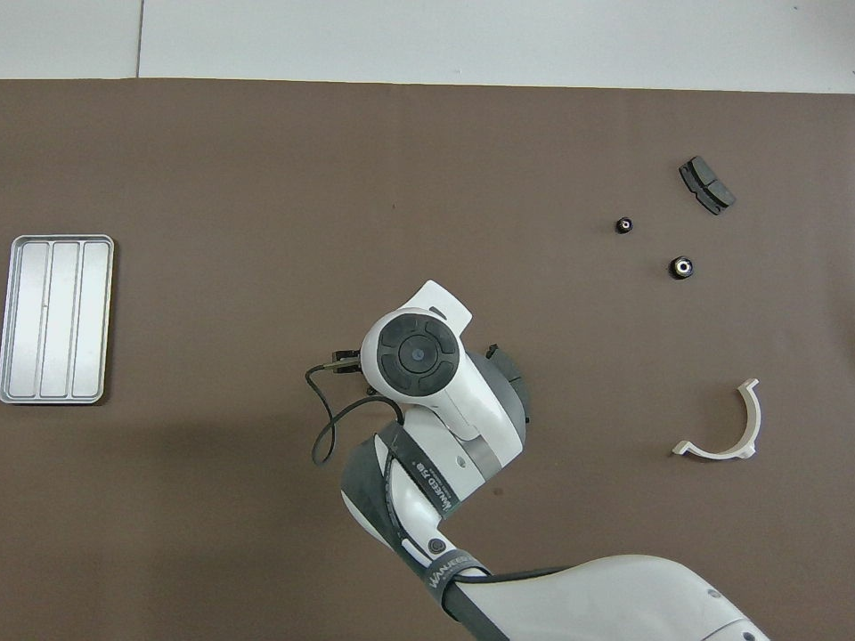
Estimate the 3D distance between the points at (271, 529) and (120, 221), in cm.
49.4
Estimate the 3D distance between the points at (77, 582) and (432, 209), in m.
0.71
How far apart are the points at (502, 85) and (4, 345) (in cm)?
82.2
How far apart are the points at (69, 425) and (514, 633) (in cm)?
68.8
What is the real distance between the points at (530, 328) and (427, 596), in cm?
39.7
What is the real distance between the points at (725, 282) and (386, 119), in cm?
55.7
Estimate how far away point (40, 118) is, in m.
0.92
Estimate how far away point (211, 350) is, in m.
0.87
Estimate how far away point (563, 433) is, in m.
0.86
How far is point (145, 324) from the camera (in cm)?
87.7
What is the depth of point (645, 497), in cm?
85.2
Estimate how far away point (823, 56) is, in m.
0.94
